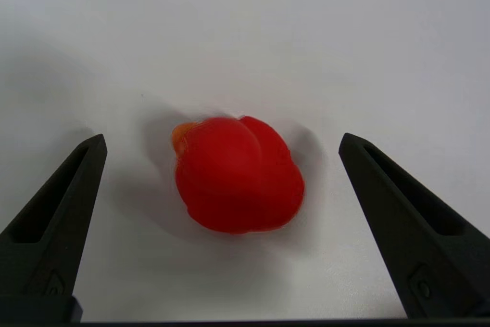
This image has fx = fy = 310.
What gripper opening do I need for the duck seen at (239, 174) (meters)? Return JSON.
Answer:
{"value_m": 0.046}
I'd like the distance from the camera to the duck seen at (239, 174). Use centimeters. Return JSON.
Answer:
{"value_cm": 10.2}
